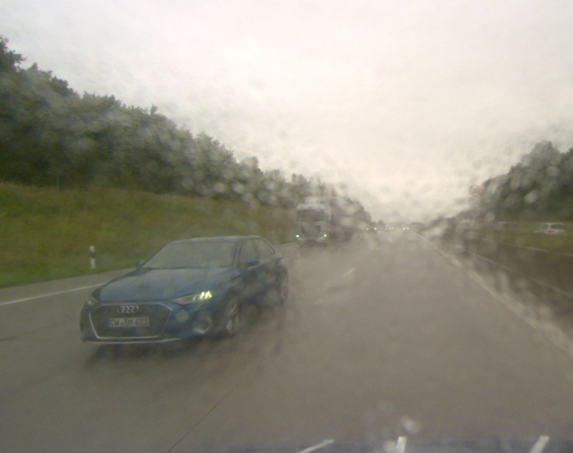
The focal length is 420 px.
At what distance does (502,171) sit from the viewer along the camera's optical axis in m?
22.9

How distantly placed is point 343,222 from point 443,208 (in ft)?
51.7

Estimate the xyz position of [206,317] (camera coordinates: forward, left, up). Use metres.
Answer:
(5.83, 0.90, -1.17)

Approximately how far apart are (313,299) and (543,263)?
5054 millimetres

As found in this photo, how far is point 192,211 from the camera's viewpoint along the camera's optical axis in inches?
1858

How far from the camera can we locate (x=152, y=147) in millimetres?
66308

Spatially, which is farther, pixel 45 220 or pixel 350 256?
pixel 45 220

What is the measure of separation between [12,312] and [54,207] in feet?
66.7

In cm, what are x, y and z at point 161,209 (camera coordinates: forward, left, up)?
(4181, 1016, 143)

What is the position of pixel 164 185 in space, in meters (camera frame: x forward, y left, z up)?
(69.99, 16.64, 6.12)

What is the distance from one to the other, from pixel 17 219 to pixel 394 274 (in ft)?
70.1

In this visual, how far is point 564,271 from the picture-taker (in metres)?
6.16

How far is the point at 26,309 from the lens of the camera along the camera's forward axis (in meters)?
11.5

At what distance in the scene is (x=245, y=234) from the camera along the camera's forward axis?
4731 centimetres

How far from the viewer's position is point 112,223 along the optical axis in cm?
3253

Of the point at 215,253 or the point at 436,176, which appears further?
the point at 436,176

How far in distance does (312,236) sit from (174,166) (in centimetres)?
4379

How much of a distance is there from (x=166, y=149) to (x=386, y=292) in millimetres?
62919

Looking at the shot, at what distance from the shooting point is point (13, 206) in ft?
91.6

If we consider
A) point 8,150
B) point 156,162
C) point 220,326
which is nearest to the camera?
point 220,326

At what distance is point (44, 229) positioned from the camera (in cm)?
2634

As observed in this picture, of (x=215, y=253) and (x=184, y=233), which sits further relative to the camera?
(x=184, y=233)

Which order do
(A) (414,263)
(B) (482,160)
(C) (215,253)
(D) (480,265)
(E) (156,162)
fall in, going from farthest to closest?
1. (E) (156,162)
2. (B) (482,160)
3. (A) (414,263)
4. (D) (480,265)
5. (C) (215,253)
